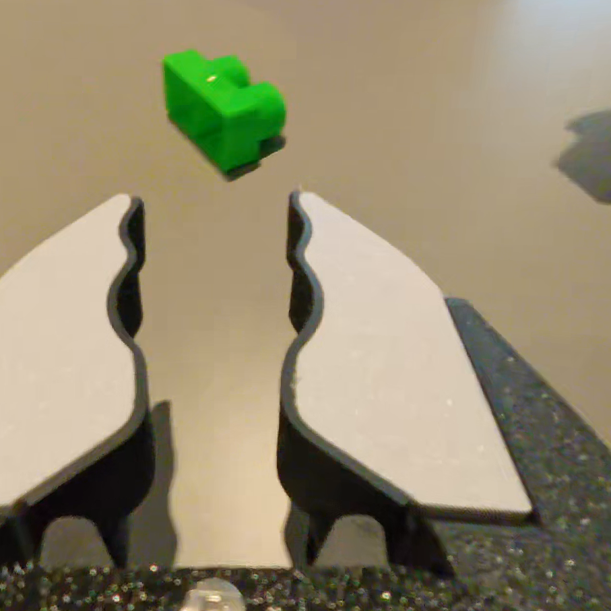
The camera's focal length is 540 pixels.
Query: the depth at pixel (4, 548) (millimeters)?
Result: Looks like 60 millimeters.
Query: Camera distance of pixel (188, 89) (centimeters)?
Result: 24.3 centimeters from the camera.
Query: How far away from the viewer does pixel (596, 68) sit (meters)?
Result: Depth: 0.302 meters.
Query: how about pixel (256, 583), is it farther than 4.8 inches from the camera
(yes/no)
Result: No
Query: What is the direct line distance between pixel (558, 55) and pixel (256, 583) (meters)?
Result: That's roughly 0.334 meters.
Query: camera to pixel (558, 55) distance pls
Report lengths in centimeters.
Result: 31.0 centimeters, roughly.
